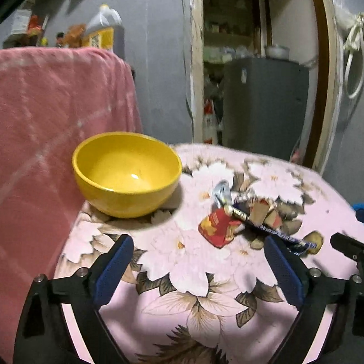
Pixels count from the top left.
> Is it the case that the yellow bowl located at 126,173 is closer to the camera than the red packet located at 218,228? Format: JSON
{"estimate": false}
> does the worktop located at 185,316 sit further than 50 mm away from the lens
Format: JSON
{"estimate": true}
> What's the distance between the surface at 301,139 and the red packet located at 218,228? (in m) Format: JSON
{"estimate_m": 1.232}
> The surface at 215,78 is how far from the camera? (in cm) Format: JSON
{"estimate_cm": 131.0}
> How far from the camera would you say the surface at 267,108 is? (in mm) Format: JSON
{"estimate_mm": 917}
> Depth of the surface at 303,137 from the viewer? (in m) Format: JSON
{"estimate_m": 0.986}
